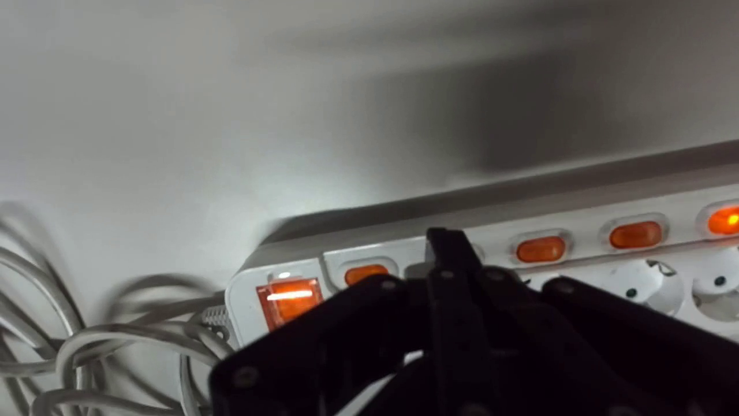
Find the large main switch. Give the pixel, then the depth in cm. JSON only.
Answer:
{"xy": [288, 300], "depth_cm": 21.6}

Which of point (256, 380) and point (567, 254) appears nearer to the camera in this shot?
point (256, 380)

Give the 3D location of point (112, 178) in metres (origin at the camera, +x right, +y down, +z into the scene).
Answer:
(-0.148, -0.018, 0.242)

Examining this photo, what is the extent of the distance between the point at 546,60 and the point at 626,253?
0.327 feet

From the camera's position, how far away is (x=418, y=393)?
0.276ft

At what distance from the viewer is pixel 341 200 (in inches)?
9.35

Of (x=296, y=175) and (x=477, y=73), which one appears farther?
(x=296, y=175)

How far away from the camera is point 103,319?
27.5 centimetres

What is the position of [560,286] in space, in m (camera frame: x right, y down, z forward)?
(0.054, 0.022, 0.121)

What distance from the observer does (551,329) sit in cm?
9.6

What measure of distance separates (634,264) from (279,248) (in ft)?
0.576

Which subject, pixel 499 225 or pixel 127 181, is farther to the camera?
pixel 127 181

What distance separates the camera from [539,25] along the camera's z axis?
20.3 cm

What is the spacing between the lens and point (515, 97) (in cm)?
21.4

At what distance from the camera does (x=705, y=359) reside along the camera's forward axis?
0.093 m

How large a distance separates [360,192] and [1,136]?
0.205 m

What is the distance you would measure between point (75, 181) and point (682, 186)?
31.7cm

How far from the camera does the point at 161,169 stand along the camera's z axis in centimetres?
23.9
